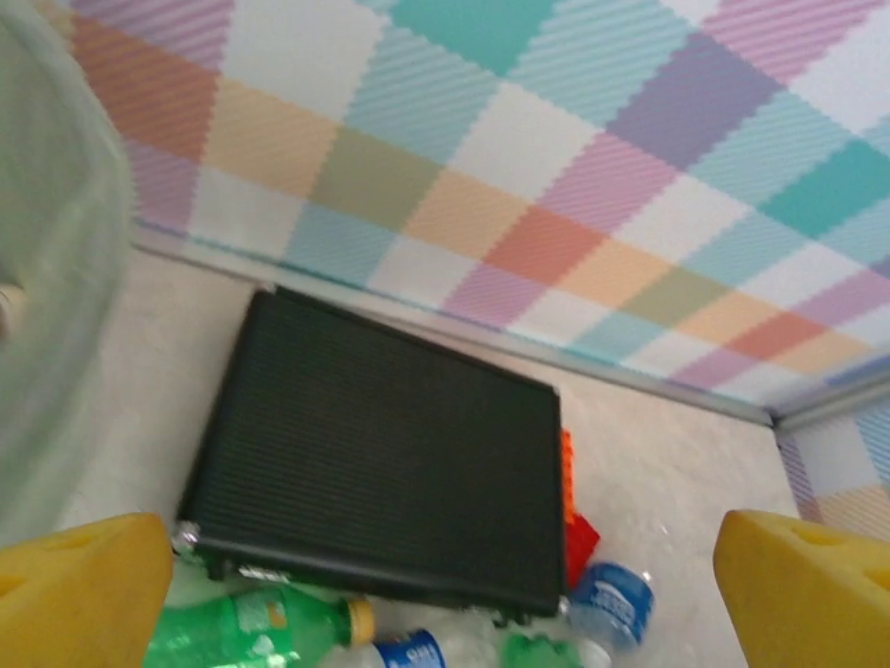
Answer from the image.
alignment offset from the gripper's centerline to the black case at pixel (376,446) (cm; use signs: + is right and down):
(-5, 18)
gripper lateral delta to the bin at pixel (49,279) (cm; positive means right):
-11
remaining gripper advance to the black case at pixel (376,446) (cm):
26
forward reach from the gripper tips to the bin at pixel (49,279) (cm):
7
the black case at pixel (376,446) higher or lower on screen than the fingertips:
higher
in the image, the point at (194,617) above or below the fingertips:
below
